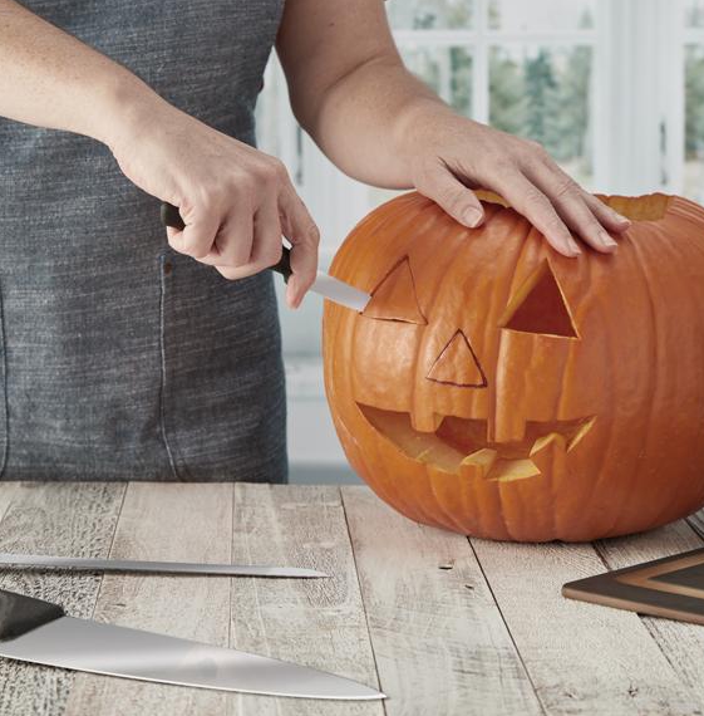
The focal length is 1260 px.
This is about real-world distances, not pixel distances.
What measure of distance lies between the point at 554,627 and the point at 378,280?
34 centimetres

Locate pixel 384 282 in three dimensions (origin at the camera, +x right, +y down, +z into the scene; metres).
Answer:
(0.03, -0.06, 1.05)

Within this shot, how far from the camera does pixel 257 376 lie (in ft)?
4.64

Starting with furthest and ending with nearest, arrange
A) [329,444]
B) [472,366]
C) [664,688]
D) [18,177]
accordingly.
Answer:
1. [329,444]
2. [18,177]
3. [472,366]
4. [664,688]

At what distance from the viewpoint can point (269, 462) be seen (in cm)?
143

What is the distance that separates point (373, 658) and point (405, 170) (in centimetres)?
54

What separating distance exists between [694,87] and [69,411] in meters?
1.90

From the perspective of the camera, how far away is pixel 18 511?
113 centimetres

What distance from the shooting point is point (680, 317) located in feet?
3.26

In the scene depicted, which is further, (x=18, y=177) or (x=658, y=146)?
(x=658, y=146)

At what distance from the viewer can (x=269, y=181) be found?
896 millimetres

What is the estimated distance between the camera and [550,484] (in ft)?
3.30

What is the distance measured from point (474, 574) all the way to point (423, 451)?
0.12 meters

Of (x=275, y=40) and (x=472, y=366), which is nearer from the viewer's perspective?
(x=472, y=366)

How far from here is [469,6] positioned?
2.75m

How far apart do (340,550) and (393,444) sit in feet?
0.33

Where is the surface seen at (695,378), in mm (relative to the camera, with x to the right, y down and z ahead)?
(272, 16, 998)

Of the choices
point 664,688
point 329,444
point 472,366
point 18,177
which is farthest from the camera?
point 329,444

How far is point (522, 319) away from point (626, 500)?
0.17 meters

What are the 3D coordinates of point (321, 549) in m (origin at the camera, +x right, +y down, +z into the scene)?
(-0.02, 0.16, 1.02)

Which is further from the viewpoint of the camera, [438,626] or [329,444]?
[329,444]

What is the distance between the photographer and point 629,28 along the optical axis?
2716mm

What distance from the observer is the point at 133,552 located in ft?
3.35
